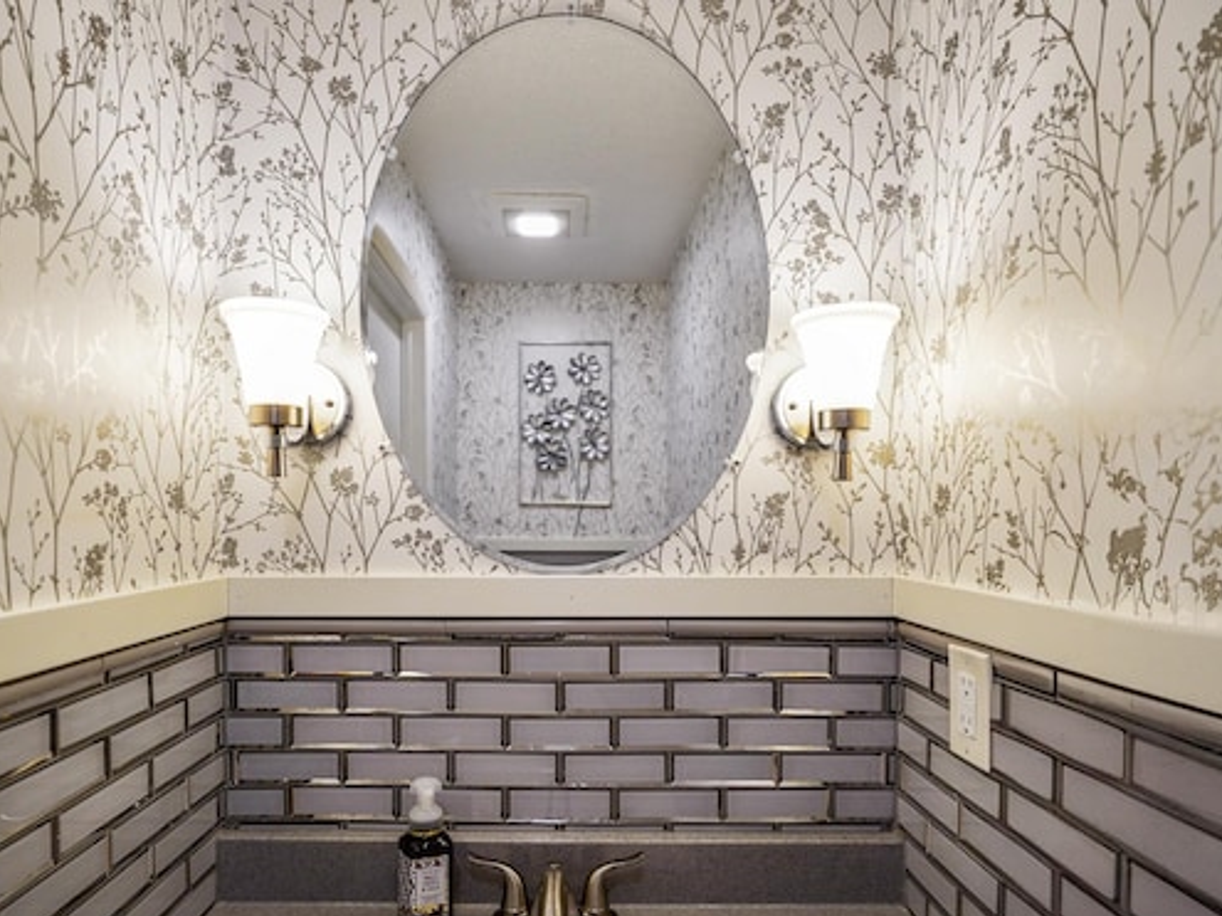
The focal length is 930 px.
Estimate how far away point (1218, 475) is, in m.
0.675
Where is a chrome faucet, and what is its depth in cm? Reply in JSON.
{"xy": [556, 899], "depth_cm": 109.6}
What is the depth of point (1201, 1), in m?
0.690
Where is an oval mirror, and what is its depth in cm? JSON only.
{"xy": [566, 295], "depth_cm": 120.3}
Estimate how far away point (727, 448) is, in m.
1.204
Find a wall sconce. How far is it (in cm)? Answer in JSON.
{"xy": [835, 376], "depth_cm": 110.7}
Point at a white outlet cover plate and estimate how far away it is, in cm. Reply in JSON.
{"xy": [971, 704], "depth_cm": 98.1}
